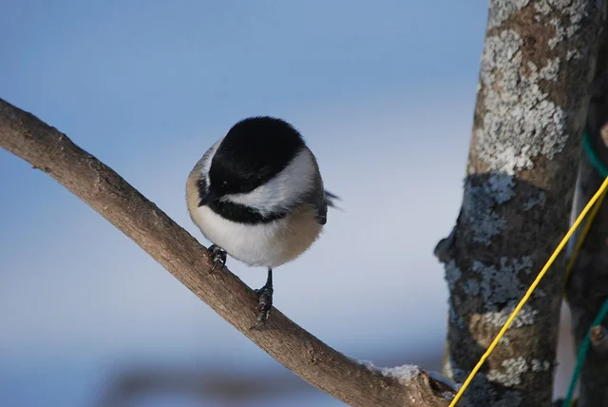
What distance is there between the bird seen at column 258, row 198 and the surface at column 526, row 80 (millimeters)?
130 millimeters
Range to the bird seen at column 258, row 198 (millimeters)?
470 millimeters
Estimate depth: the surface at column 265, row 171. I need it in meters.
0.463 meters
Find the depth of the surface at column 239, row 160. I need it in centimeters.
45.1 centimeters
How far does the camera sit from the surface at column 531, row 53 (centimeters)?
46.8 centimeters
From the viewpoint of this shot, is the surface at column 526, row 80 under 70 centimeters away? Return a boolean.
True
